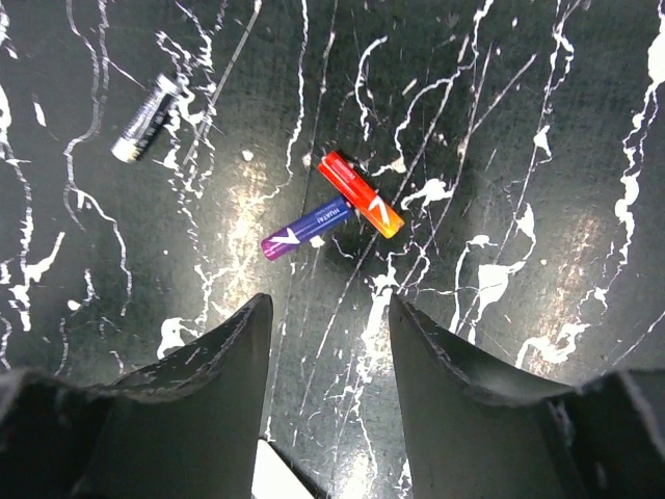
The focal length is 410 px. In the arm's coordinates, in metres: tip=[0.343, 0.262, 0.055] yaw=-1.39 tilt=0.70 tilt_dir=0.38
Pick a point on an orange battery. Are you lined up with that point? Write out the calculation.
Orange battery: pixel (334, 166)
Where the gripper would land if lowered vertically: (347, 279)
Gap right in the picture ≈ -0.003 m
Gap up in the picture ≈ 0.050 m
Picture right, in the arm's axes = (cos(yaw), sin(yaw)) = (cos(-1.39), sin(-1.39)) = (0.180, -0.984)
Picture up, in the arm's axes = (-sin(yaw), cos(yaw)) = (0.984, 0.180)
Move = gap right · picture right + gap up · picture up = -0.003 · (0.180, -0.984) + 0.050 · (0.984, 0.180) = (0.049, 0.012) m
Goal = tip + move = (0.343, 0.262) + (0.049, 0.012) = (0.392, 0.274) m
Length of the move = √(0.049² + 0.012²) = 0.050 m
Lined up (within 0.02 m)? 0.050 ≥ 0.02, so no
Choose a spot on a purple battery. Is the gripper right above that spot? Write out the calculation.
Purple battery: pixel (330, 213)
Where the gripper would land if lowered vertically: (347, 279)
Gap right in the picture ≈ -0.005 m
Gap up in the picture ≈ 0.031 m
Picture right, in the arm's axes = (cos(yaw), sin(yaw)) = (cos(-1.39), sin(-1.39)) = (0.180, -0.984)
Picture up, in the arm's axes = (-sin(yaw), cos(yaw)) = (0.984, 0.180)
Move = gap right · picture right + gap up · picture up = -0.005 · (0.180, -0.984) + 0.031 · (0.984, 0.180) = (0.030, 0.010) m
Goal = tip + move = (0.343, 0.262) + (0.030, 0.010) = (0.373, 0.272) m
Length of the move = √(0.030² + 0.010²) = 0.032 m
Lined up (within 0.02 m)? 0.032 ≥ 0.02, so no
